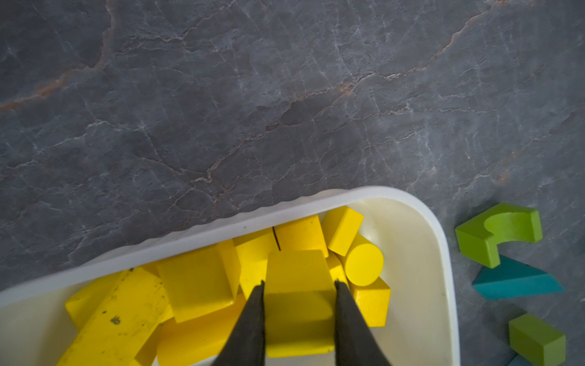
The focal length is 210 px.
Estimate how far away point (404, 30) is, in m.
0.168
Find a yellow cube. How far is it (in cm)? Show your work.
Location: (299, 234)
Opposite edges: (279, 247), (323, 235)
Size in pixels = √((323 - 279)² + (247 - 235)²) = 46 px
Actual size ≈ 3.0 cm
Distance from the camera = focal length × actual size / size in pixels = 210 × 3.0 / 46 = 13.7 cm
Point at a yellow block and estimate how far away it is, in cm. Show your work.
Location: (299, 290)
Opposite edges: (264, 304), (334, 302)
Size in pixels = √((334 - 264)² + (304 - 302)²) = 70 px
Actual size ≈ 2.7 cm
Distance from the camera = focal length × actual size / size in pixels = 210 × 2.7 / 70 = 8.1 cm
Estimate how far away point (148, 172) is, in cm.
14.5
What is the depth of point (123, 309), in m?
0.107
